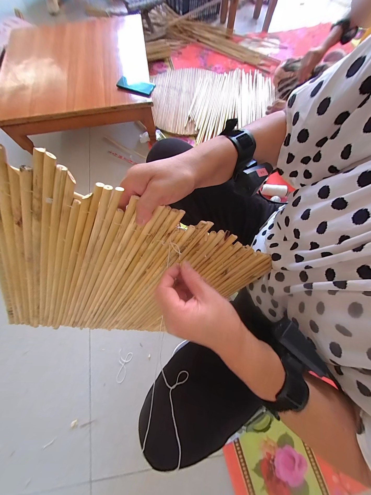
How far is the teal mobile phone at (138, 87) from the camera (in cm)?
76.0
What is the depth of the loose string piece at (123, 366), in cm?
65.1
